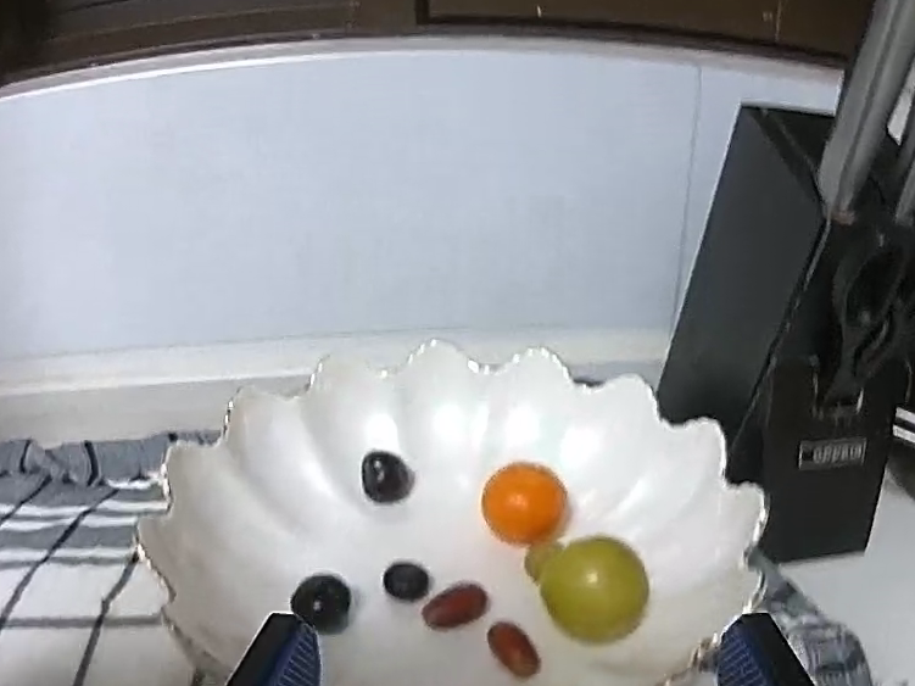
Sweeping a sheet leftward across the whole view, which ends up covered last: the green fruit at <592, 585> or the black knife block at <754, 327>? The green fruit.
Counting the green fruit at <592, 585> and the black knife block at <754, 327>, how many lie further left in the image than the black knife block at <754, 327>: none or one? One.
